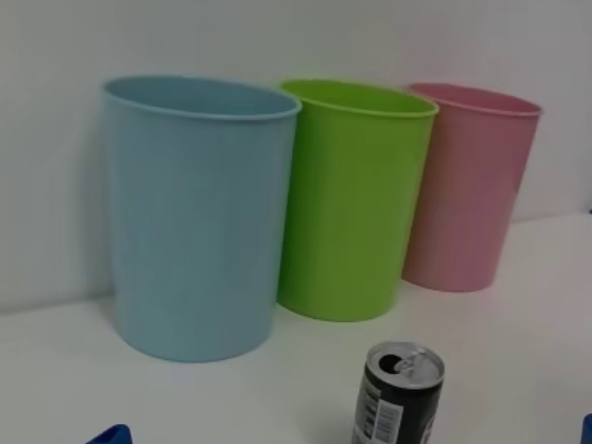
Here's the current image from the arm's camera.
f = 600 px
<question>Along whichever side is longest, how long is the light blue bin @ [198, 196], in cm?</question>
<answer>26.3</answer>
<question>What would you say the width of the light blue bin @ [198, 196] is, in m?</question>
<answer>0.144</answer>
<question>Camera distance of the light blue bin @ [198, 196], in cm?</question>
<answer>46.7</answer>
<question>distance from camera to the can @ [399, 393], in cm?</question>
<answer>37.5</answer>
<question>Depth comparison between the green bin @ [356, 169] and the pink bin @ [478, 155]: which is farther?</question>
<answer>pink bin</answer>
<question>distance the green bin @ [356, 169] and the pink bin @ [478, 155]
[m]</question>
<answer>0.167</answer>
